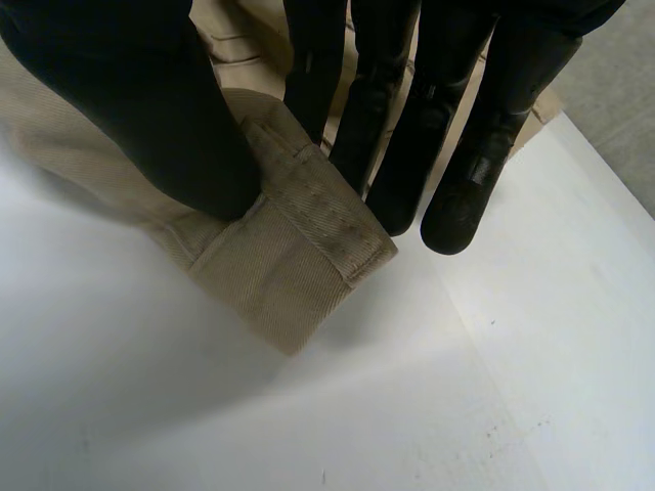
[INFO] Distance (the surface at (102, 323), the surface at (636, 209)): 64.1 cm.
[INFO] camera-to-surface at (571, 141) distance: 57.0 cm.
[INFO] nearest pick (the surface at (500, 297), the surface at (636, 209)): The surface at (500, 297).
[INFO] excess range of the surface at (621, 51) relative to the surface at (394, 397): 36.7 cm.
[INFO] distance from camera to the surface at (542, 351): 29.4 cm.
